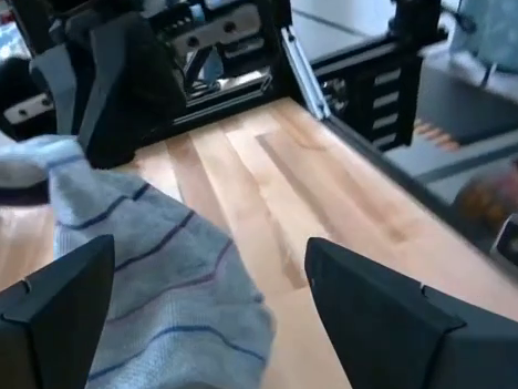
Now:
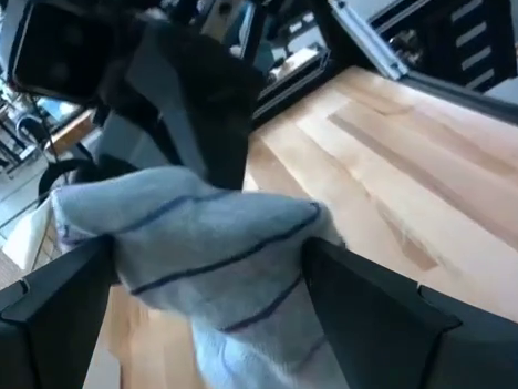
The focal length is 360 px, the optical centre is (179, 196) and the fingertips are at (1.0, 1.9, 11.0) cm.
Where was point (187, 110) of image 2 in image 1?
[109, 95]
